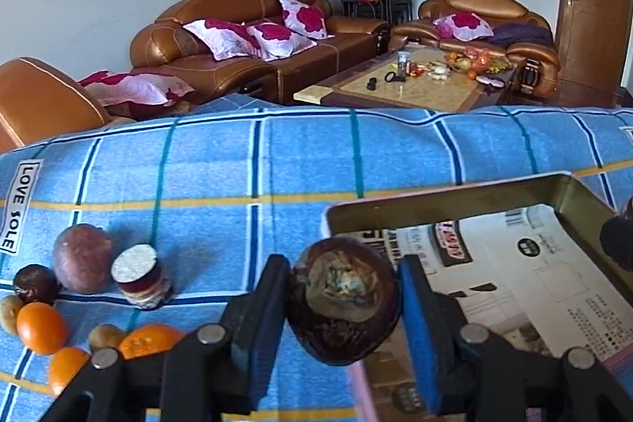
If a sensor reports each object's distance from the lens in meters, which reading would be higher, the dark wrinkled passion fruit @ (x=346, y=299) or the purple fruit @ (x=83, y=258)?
the purple fruit

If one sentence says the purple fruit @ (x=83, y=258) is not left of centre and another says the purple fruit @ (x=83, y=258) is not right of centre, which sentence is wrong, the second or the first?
the first

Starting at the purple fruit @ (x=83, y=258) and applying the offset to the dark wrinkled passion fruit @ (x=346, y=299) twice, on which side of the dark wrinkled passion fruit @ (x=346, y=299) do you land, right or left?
right

